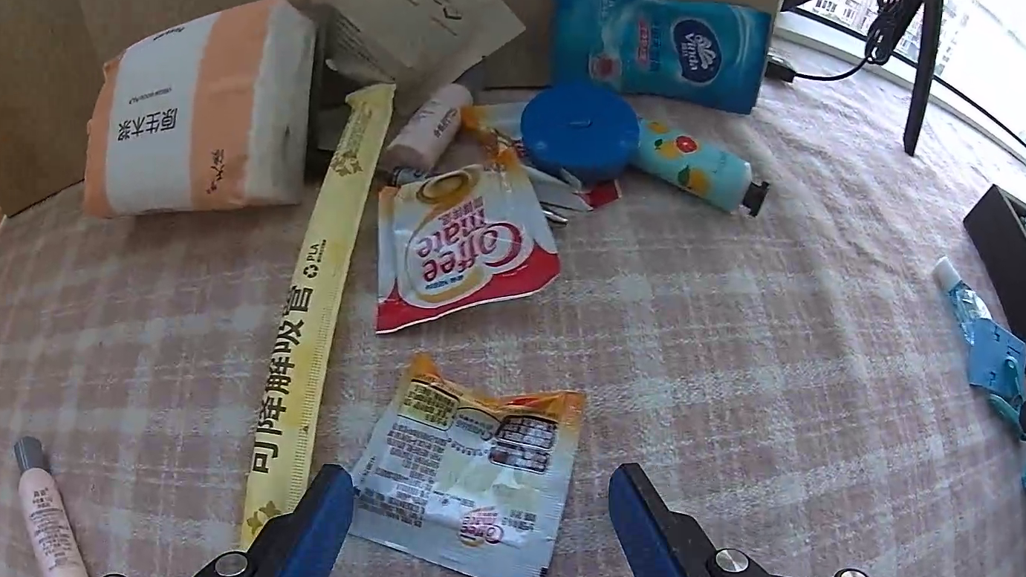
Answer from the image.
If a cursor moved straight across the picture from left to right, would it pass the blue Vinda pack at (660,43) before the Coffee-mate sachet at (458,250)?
no
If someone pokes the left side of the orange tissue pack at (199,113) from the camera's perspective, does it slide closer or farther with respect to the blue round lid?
closer
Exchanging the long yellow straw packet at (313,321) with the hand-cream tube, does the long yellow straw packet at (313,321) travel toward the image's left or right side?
right
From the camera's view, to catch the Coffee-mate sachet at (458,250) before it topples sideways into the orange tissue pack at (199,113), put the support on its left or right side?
left
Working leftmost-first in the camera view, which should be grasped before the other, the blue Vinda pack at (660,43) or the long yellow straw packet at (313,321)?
the long yellow straw packet
